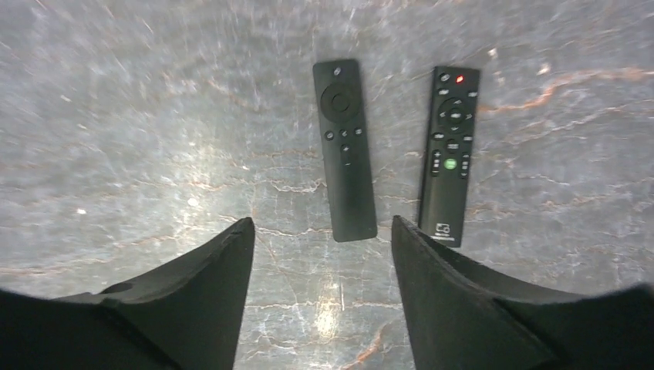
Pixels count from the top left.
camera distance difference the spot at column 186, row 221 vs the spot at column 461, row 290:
8.6 inches.
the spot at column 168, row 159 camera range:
11.3 inches.
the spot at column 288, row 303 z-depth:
11.9 inches.
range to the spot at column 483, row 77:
11.2 inches.
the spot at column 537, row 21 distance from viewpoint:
11.1 inches.
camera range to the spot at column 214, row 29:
10.9 inches.
